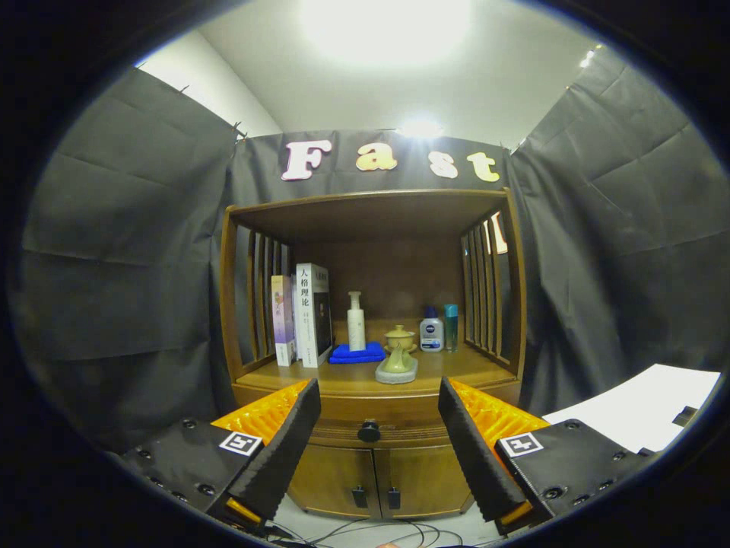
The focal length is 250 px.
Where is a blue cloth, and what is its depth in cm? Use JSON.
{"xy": [371, 355], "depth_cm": 56.7}
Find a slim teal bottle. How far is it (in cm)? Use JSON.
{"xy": [449, 307], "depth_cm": 61.4}
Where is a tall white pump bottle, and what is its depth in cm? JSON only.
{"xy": [354, 314], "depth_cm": 62.8}
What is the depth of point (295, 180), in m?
1.157
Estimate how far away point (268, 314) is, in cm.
54.6
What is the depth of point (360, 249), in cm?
74.6
